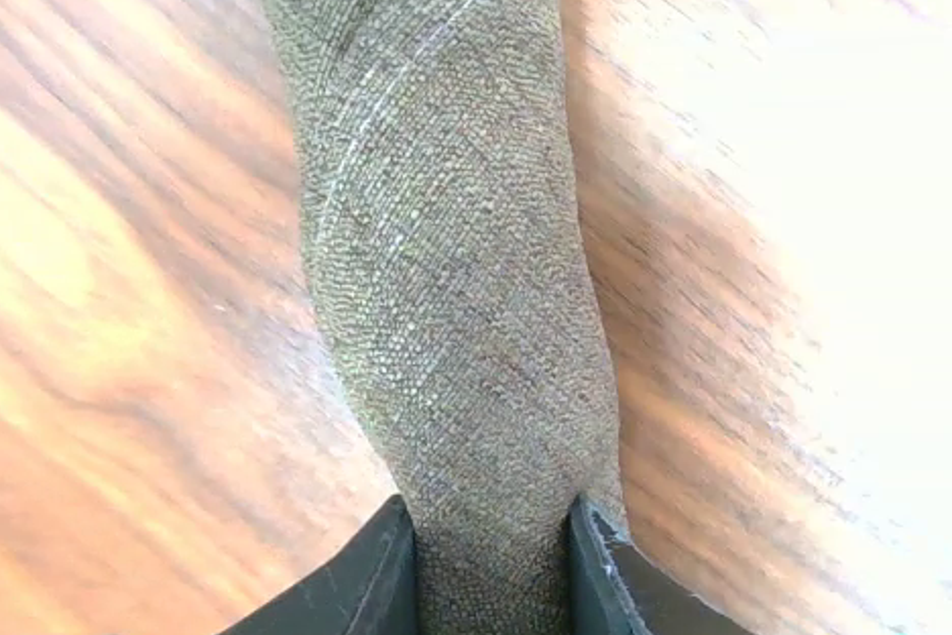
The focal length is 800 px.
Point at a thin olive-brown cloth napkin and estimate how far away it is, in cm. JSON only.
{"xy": [413, 23], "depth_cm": 11.7}
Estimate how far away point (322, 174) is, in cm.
12.5
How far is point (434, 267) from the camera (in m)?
0.120
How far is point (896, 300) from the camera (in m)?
0.137
